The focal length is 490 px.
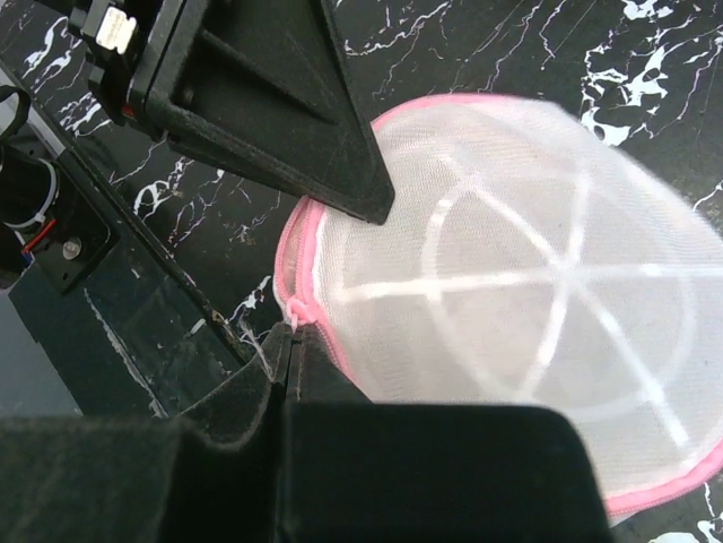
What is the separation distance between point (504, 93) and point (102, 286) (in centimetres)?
32.6

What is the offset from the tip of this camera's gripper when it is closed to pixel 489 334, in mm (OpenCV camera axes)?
(59, 0, 3)

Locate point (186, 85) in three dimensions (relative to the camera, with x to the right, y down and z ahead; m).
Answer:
(-0.048, -0.051, 0.131)

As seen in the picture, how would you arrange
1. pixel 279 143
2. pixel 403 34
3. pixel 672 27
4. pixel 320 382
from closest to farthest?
pixel 320 382 < pixel 279 143 < pixel 672 27 < pixel 403 34

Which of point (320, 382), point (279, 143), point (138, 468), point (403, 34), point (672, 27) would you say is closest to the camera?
point (138, 468)

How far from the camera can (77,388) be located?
0.351 m

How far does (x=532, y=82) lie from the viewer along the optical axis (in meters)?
0.312

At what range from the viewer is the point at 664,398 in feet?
0.523

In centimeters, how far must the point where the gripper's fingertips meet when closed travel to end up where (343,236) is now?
3.5

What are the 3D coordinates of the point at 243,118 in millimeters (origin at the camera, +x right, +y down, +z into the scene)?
(-34, -45, 140)

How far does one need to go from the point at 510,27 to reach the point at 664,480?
0.279m

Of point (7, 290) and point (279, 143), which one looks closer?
point (279, 143)

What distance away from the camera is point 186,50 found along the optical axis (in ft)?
0.401

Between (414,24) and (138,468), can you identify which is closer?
(138,468)

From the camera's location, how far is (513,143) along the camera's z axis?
0.542 feet

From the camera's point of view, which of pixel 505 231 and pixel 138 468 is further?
pixel 505 231

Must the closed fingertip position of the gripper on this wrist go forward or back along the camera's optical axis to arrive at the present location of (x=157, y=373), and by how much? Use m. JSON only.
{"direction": "forward", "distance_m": 0.189}

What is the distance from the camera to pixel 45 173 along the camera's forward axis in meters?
0.390

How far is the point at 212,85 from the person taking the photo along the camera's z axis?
0.445 feet

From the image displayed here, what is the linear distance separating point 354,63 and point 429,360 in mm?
274

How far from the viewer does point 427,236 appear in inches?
6.18

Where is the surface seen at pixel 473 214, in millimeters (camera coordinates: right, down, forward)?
(35, -18, 159)

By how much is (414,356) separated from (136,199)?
0.321 meters

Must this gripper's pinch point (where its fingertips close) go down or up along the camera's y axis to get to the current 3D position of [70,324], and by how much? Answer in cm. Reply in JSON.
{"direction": "down", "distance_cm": 2.3}

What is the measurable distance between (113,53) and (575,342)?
150mm

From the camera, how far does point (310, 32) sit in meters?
0.145

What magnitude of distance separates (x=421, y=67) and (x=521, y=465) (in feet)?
1.124
